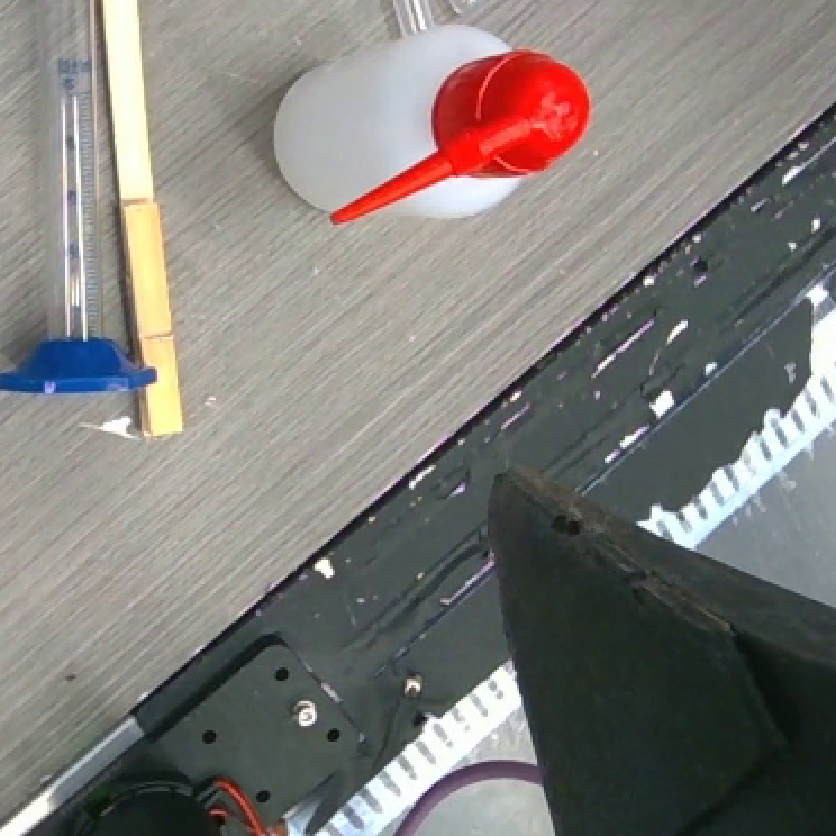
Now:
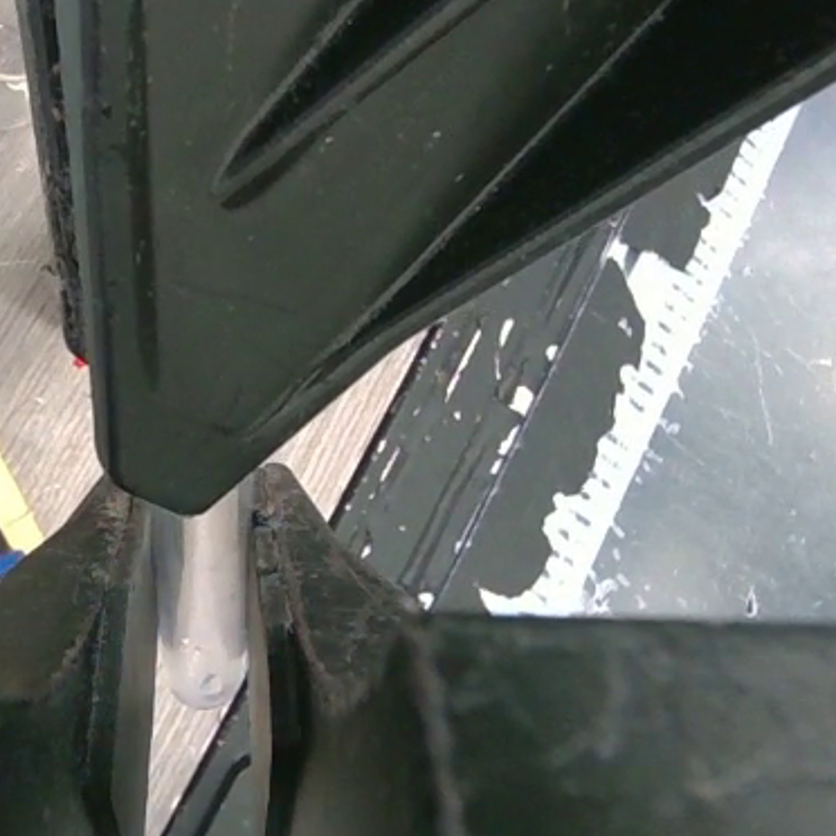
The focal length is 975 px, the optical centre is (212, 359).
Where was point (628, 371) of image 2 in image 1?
[773, 415]
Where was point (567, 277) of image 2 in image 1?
[756, 301]
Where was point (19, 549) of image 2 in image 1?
[152, 366]
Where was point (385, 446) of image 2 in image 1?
[518, 397]
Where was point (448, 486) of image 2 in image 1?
[559, 458]
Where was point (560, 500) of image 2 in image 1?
[657, 511]
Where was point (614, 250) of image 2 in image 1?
[813, 292]
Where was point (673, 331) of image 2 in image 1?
[831, 392]
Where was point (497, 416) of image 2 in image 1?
[633, 410]
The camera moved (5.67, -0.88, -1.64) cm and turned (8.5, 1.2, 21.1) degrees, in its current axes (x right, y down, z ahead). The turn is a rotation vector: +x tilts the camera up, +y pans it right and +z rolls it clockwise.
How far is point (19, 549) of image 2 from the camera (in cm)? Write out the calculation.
Match in image 1: (152, 366)
Lens distortion: small
Without the rotation = (152, 366) rotated by (-8.5, -1.2, -21.1) degrees = (164, 534)
Shift in x = 164 − 19 = 145 px
Pixels from centre = 164 − 212 = -48 px
Depth = (focal length × move right − pixels from centre × move ahead) ÷ shift = (975 × 5.67 − (-48) × (-1.64)) ÷ 145 = (5528.25 − 78.72) ÷ 145 = 5449.53 ÷ 145 = 37.6 cm
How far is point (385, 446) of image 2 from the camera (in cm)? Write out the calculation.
Match in image 1: (518, 397)
Lens distortion: small
Without the rotation = (518, 397) rotated by (-8.5, -1.2, -21.1) degrees = (518, 429)
Shift in x = 518 − 385 = 133 px
Pixels from centre = 518 − 212 = 306 px
Depth = (focal length × move right − pixels from centre × move ahead) ÷ shift = (975 × 5.67 − 306 × (-1.64)) ÷ 133 = (5528.25 − (-501.84)) ÷ 133 = 6030.09 ÷ 133 = 45.3 cm
